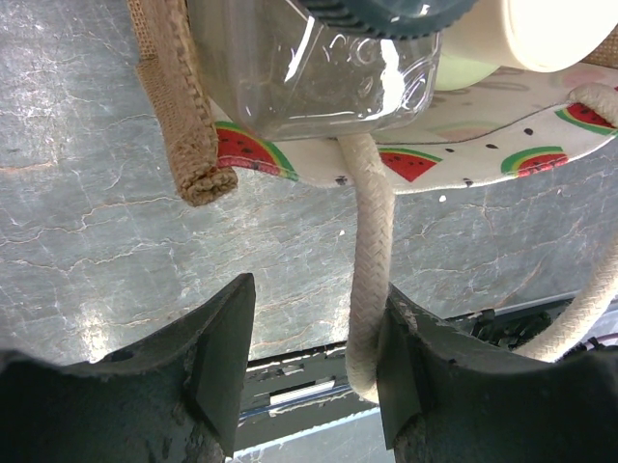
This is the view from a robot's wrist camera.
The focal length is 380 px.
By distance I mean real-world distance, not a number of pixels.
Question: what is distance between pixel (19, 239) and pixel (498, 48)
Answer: 9.8 inches

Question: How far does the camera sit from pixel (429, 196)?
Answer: 12.6 inches

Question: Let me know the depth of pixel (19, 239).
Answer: 8.3 inches

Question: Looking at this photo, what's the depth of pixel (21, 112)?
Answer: 7.2 inches

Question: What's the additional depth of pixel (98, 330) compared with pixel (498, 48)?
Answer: 6.6 inches

